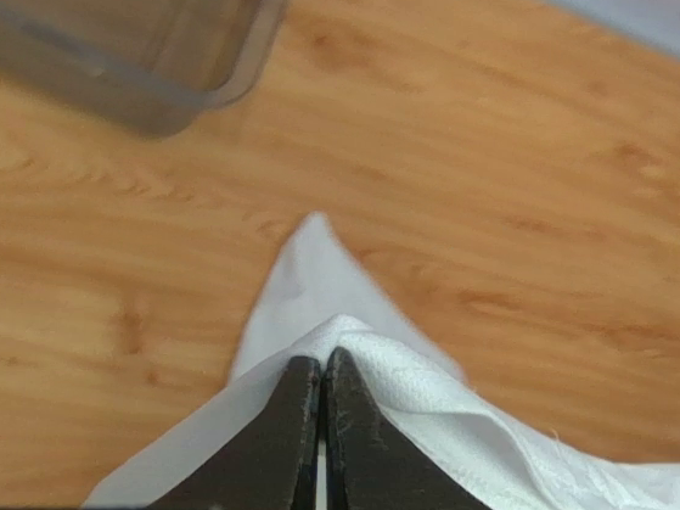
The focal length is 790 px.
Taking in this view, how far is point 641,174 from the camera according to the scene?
2.350 feet

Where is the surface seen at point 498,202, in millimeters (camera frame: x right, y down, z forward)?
(124, -41, 625)

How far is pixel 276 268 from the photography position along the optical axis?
0.514 m

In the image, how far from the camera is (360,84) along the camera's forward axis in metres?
0.615

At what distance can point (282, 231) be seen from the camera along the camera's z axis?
530 mm

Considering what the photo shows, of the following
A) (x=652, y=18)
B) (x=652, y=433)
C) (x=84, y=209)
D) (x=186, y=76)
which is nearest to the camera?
(x=84, y=209)

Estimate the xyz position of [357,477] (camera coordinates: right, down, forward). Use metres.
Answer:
(0.002, 0.025, 0.087)

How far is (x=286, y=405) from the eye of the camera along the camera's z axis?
0.375 feet

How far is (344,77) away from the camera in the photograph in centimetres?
61.1

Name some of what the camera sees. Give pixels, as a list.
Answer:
- shirt (672, 503)

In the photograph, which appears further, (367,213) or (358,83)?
(358,83)

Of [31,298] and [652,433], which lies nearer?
[31,298]

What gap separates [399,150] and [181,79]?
0.170m

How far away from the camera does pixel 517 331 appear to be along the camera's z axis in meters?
0.579

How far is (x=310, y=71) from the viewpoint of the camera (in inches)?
23.59

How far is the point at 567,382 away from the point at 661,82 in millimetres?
372

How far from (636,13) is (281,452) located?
2.658 ft

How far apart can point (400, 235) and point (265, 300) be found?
122 mm
